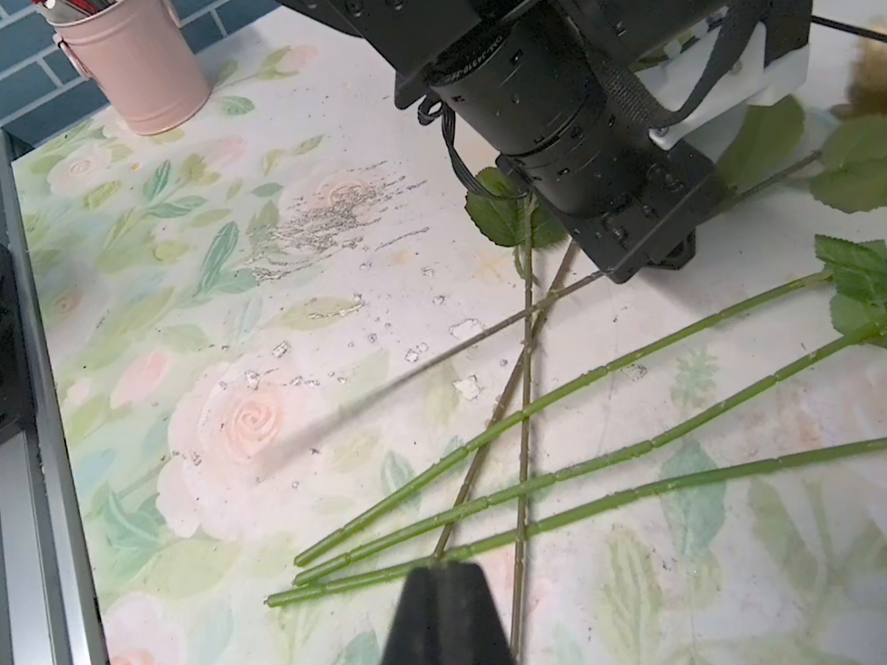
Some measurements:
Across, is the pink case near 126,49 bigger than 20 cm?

No

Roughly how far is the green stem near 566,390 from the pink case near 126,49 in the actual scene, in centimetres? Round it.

46 cm

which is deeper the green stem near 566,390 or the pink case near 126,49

The pink case

